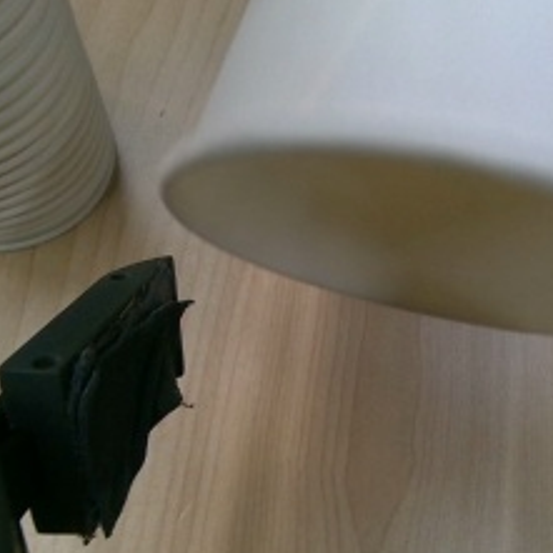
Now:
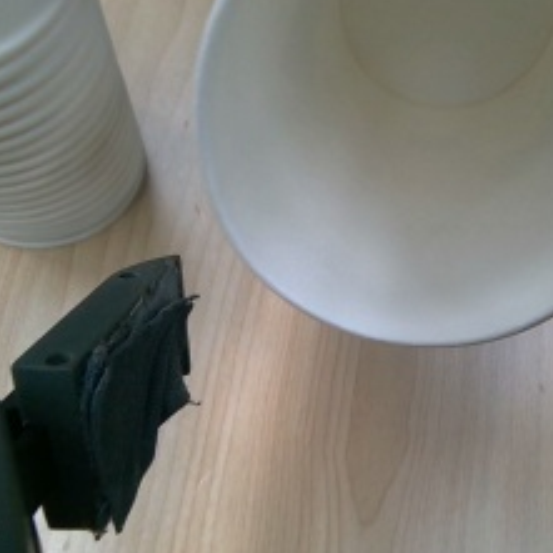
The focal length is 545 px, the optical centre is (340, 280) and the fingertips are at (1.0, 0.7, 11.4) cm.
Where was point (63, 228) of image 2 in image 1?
[21, 229]
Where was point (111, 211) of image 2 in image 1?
[77, 209]
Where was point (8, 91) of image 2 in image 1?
out of view
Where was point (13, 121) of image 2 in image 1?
out of view
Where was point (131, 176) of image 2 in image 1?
[100, 169]
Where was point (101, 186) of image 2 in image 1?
[65, 179]
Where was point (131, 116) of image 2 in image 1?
[99, 103]
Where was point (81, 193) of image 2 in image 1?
[41, 188]
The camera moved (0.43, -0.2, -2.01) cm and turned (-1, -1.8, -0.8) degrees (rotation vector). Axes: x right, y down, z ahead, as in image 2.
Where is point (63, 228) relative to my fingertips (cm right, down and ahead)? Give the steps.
In image 1: (21, 229)
Lens distortion: small
With the camera's turn undone = (21, 229) rotated by (1, 1.8, 0.8) degrees = (44, 216)
Shift in x = 44 − 63 = -19 px
Pixels from centre = 44 − 340 = -296 px
Depth = (focal length × move right − pixels from centre × move ahead) / shift = (545 × 0.43 − (-296) × (-2.01)) / (-19) = (234.35 − 594.96) / (-19) = -360.61 / (-19) = 19.0 cm
Right of the camera = (x − centre x) × depth / focal length = (63 − 340) × 19.0 / 545 = -9.7 cm
Down from the camera = (y − centre y) × depth / focal length = (228 − 280) × 19.0 / 545 = -1.8 cm
Offset = (right, down, depth) − fingertips = (-9.7, -1.8, 19.0) − (1.0, 0.7, 11.4) = (-10.7, -2.5, 7.6) cm
Would closing now pinch that exact spot? no
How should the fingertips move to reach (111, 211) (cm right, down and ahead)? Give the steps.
In image 1: (77, 209)
Lens distortion: small
With the camera's turn undone = (77, 209) rotated by (1, 1.8, 0.8) degrees = (98, 197)
Shift in y = 197 − 211 = -14 px
Pixels from centre = 197 − 280 = -83 px
Depth = (focal length × move down − pixels from centre × move ahead) / shift = (545 × (-0.2) − (-83) × (-2.01)) / (-14) = (-109 − 166.83) / (-14) = -275.83 / (-14) = 19.7 cm
Right of the camera = (x − centre x) × depth / focal length = (111 − 340) × 19.7 / 545 = -8.3 cm
Down from the camera = (y − centre y) × depth / focal length = (211 − 280) × 19.7 / 545 = -2.5 cm
Offset = (right, down, depth) − fingertips = (-8.3, -2.5, 19.7) − (1.0, 0.7, 11.4) = (-9.3, -3.2, 8.3) cm
Would closing now pinch that exact spot? no
